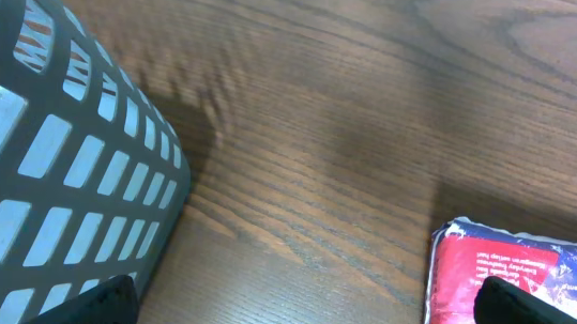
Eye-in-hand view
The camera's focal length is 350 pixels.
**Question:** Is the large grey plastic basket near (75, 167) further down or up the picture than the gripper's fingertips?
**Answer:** up

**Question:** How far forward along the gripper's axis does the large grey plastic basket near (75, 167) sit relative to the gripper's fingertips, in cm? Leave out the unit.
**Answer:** 6.5

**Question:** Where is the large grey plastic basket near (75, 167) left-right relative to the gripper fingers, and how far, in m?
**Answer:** left 0.099

